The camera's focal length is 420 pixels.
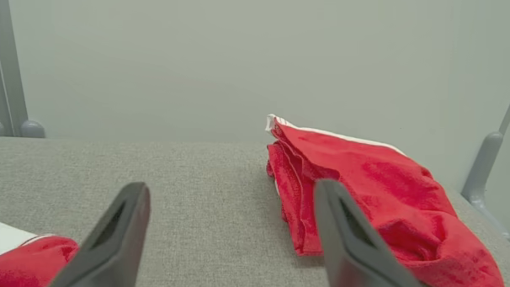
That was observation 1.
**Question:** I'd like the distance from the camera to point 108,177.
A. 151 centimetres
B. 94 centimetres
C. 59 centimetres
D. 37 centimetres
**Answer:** D

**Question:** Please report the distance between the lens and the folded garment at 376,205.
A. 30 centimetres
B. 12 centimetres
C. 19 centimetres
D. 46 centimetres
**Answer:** A

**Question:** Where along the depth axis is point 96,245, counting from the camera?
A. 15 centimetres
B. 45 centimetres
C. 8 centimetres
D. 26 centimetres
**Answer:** C

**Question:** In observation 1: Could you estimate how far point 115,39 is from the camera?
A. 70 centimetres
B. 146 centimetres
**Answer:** A

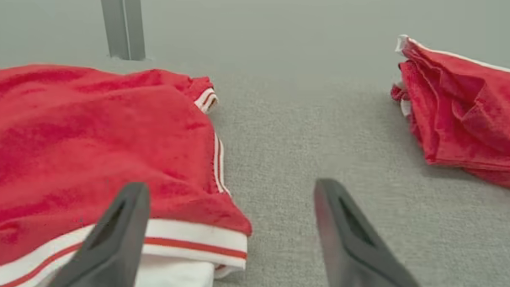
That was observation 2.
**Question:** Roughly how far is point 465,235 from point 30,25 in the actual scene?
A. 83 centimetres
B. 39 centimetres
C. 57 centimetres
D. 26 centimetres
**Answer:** A

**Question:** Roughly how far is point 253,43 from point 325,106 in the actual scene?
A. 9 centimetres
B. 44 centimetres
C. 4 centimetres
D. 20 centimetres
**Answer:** B

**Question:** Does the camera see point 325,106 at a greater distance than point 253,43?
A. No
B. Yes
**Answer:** A

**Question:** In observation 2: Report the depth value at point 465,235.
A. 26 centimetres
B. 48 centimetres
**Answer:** A

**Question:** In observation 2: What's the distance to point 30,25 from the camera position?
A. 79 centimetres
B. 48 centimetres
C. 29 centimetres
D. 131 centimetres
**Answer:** A

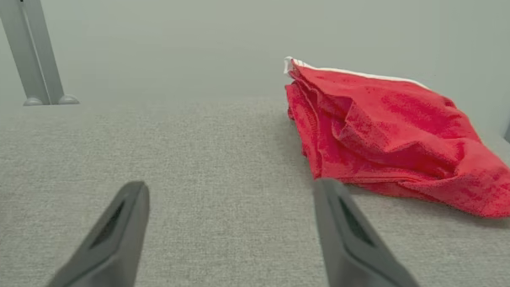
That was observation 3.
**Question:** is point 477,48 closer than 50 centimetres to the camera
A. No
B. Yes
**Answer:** A

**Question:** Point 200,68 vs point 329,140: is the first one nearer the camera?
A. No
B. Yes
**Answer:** A

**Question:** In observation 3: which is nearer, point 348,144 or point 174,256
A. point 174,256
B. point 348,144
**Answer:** A

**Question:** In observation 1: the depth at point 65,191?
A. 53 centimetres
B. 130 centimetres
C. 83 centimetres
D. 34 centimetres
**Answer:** D

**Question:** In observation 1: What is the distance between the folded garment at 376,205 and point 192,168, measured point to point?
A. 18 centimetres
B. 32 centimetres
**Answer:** A

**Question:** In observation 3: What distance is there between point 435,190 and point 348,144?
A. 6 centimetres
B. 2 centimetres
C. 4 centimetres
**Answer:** A

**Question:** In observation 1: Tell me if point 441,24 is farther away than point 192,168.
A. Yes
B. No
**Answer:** A

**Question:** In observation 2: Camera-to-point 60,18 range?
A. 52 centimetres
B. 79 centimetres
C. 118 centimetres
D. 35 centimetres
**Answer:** B

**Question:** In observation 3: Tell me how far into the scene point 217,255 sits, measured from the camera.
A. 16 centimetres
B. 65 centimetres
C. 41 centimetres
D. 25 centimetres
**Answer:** D

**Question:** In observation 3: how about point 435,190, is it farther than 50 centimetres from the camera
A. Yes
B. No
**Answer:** B

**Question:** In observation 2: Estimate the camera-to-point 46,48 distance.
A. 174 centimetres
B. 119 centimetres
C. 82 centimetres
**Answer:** C

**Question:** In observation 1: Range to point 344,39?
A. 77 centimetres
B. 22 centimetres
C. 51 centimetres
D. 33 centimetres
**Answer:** A

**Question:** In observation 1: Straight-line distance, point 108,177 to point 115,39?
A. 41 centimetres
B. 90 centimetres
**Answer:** A

